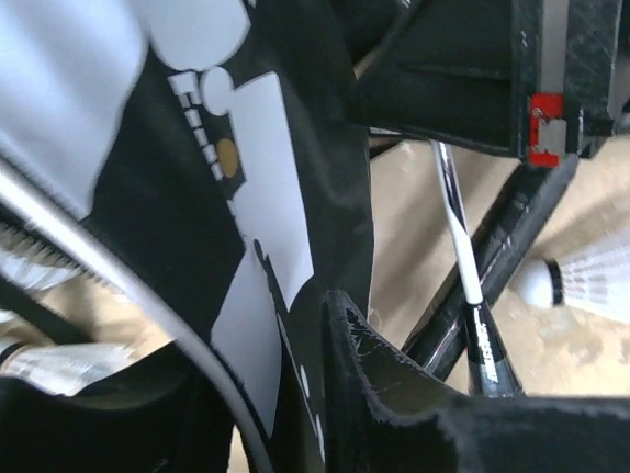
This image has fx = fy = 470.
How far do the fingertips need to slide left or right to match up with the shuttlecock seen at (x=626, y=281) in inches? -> right 6.5 in
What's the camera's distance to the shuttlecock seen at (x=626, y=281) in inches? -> 9.4 in
